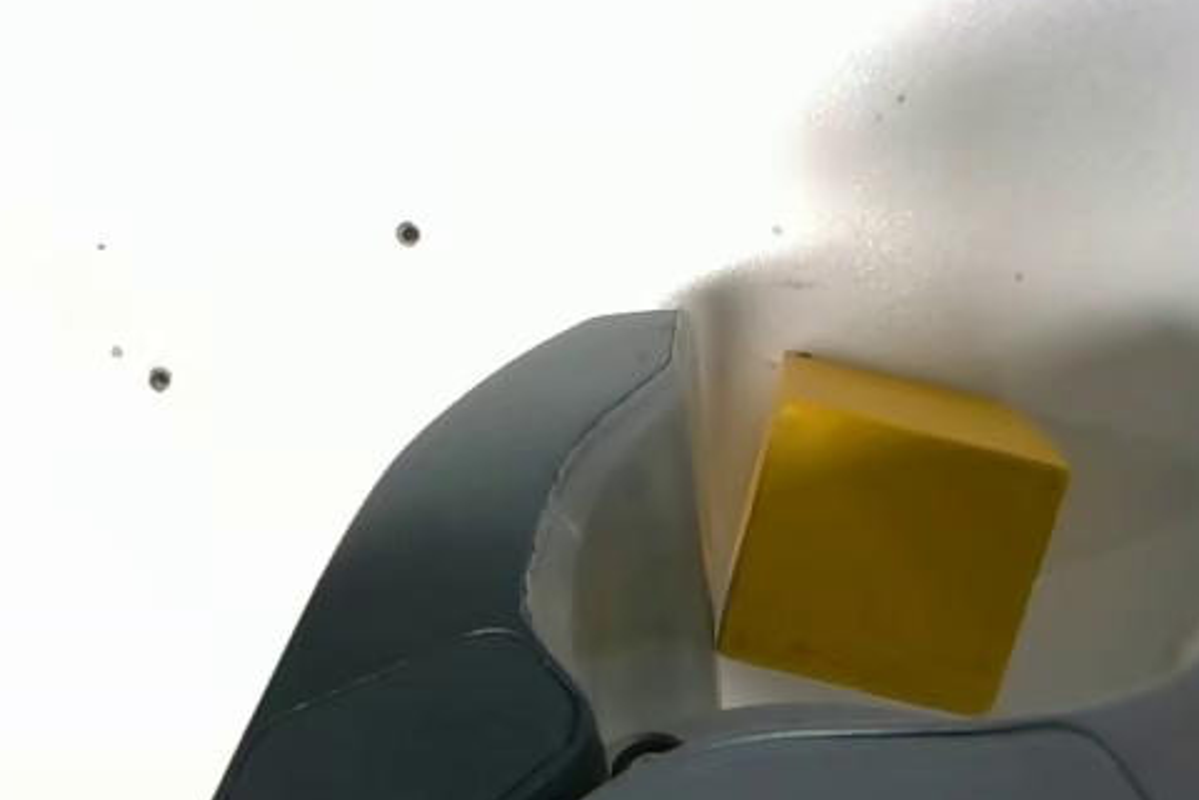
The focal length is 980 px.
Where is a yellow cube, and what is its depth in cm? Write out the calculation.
Pixel: (905, 498)
Edges: (750, 501), (1036, 573)
Span in pixels = sqrt((1036 - 750)^2 + (573 - 501)^2) = 295 px
Actual span: about 4.0 cm
Depth = focal length * actual span / span in pixels = 980 * 4.0 / 295 = 13.3 cm
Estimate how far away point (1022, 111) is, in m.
0.158
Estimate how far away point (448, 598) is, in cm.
7.8
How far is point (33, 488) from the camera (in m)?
0.194
